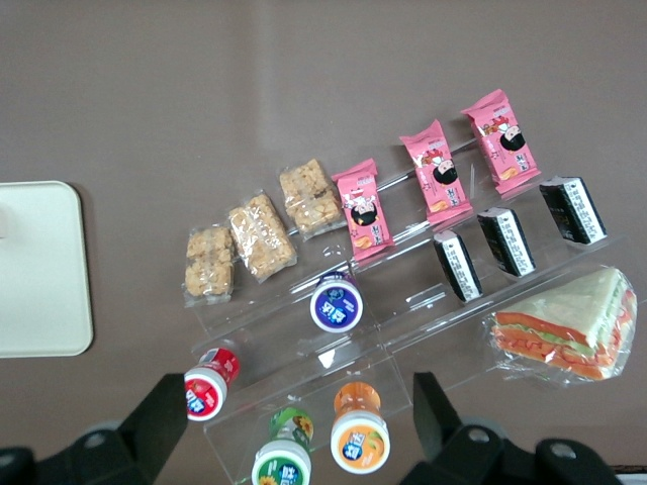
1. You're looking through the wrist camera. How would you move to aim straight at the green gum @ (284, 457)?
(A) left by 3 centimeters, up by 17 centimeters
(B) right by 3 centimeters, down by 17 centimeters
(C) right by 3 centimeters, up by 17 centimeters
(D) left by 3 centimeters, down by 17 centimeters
(D)
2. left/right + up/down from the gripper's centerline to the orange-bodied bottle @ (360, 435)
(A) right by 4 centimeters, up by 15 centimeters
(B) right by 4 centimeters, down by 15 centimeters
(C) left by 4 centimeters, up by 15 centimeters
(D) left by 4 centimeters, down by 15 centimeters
(B)
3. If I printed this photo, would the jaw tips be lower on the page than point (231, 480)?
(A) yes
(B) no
(B)
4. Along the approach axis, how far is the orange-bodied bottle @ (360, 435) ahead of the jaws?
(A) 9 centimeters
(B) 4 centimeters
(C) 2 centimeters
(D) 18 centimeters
(D)
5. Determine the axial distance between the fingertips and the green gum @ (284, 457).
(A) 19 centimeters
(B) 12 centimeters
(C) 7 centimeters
(A)
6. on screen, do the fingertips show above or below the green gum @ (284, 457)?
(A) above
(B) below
(A)
